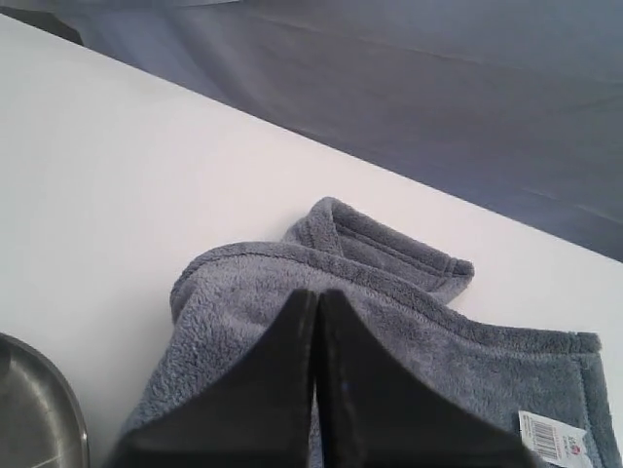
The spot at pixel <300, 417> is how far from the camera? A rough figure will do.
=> Approx. 0.06 metres
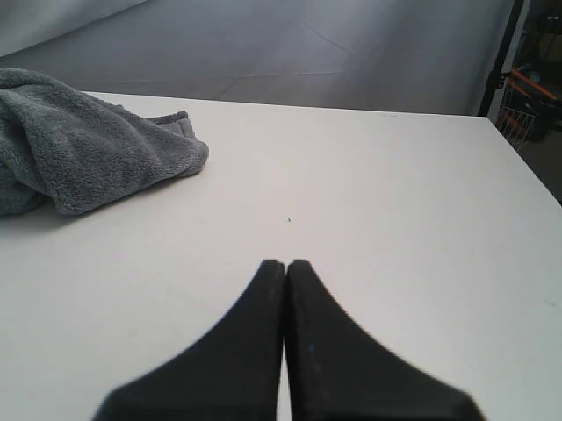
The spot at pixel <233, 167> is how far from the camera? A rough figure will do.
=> Approx. 0.51 metres
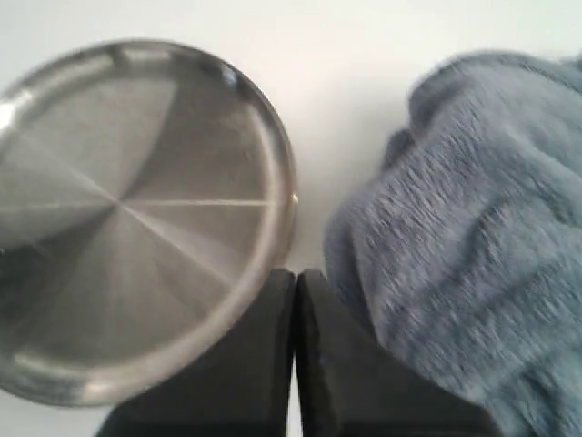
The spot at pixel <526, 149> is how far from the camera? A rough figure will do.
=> Approx. 0.19 metres
